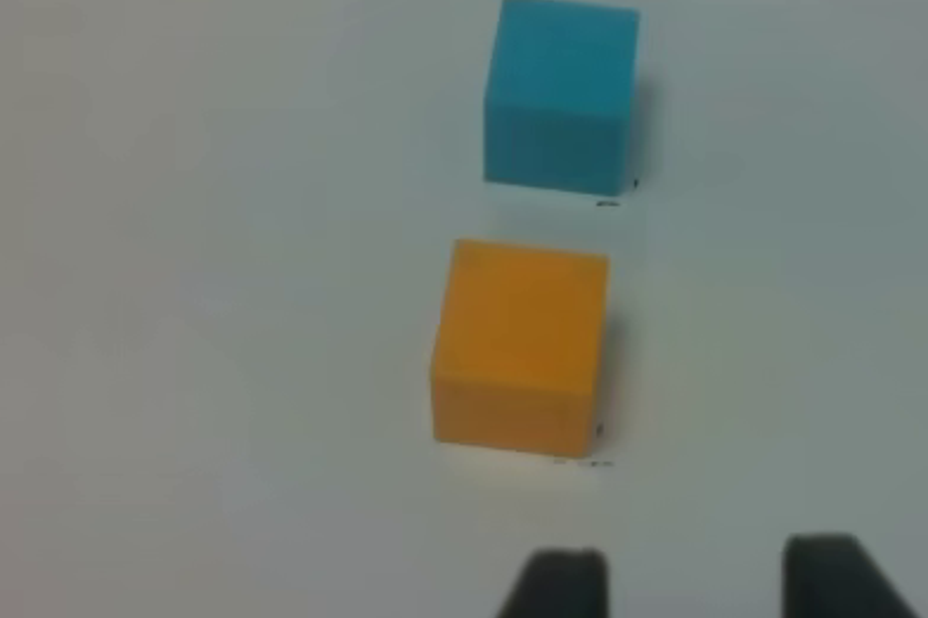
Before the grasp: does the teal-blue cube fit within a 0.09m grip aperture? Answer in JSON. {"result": true}
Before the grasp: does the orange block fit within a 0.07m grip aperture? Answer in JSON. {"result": true}
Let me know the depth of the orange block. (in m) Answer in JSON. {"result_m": 0.355}
